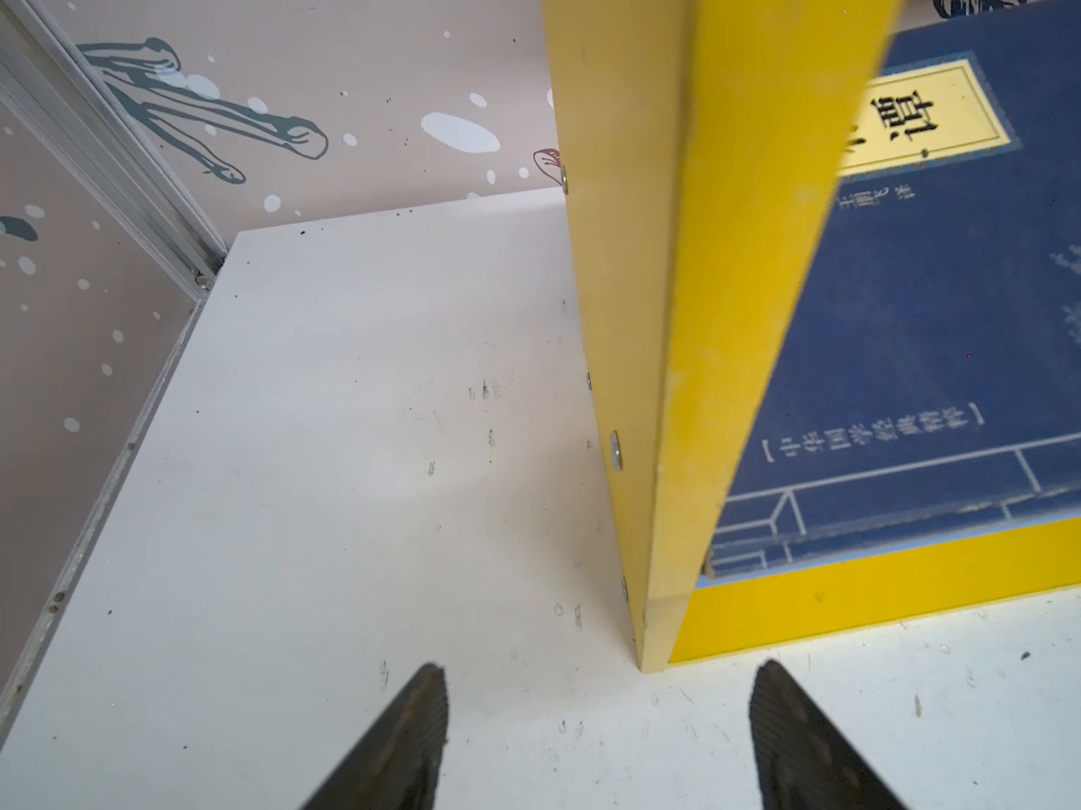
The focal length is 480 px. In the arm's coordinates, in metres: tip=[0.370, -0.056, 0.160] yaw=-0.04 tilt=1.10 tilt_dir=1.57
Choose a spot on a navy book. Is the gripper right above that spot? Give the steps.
Navy book: pixel (1028, 362)
Going straight down, the gripper lands at: (614, 741)
Offset right in the picture ≈ 0.102 m
Offset up in the picture ≈ 0.057 m
Picture right, in the arm's axes = (cos(yaw), sin(yaw)) = (cos(-0.04), sin(-0.04)) = (0.999, -0.040)
Picture up, in the arm's axes = (-sin(yaw), cos(yaw)) = (0.040, 0.999)
Move = offset right × picture right + offset up × picture up = 0.102 × (0.999, -0.040) + 0.057 × (0.040, 0.999) = (0.104, 0.053) m
Goal = tip + move = (0.370, -0.056) + (0.104, 0.053) = (0.474, -0.003) m
Distance to move = √(0.104² + 0.053²) = 0.117 m
Lined up (within 0.02 m)? 0.117 ≥ 0.02, so no
